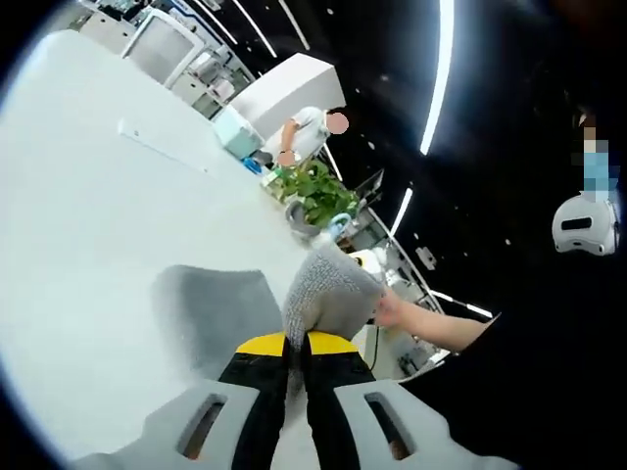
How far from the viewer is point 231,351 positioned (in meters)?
0.177

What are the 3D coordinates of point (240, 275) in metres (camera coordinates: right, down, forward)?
(-0.092, 0.055, 0.289)

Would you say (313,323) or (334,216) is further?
(334,216)

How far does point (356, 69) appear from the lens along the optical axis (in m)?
2.345

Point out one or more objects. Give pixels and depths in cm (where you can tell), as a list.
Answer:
- grey towel (211, 312): 19.1 cm
- white table (88, 225)

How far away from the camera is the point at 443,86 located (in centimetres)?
119.8

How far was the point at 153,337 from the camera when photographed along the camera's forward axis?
11.4 centimetres

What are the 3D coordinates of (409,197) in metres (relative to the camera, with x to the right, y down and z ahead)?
(2.278, -0.875, 4.027)

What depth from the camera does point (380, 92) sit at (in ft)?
7.918

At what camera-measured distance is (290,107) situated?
2933 mm

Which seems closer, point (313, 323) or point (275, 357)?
point (275, 357)

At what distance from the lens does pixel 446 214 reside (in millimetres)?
3223

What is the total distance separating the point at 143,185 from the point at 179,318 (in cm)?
18.5

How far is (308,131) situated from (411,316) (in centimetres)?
150.6

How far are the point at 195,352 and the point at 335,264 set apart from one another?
0.141 m

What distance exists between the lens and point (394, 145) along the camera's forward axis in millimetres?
3254

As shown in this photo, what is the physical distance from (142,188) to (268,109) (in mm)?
3232

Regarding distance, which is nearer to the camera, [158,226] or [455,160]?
[158,226]
